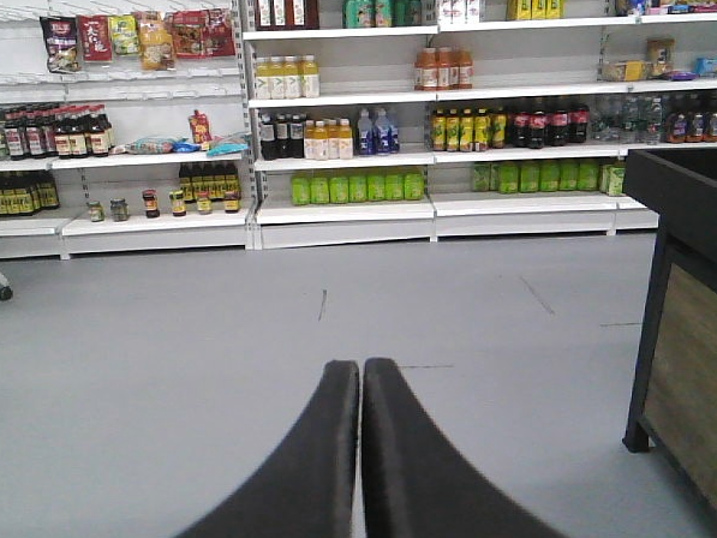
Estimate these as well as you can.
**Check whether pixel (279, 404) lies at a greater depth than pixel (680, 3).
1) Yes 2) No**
2)

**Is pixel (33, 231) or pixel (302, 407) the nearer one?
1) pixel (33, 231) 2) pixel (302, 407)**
2)

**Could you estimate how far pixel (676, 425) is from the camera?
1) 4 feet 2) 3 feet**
1)

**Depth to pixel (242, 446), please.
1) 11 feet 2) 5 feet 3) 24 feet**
2)

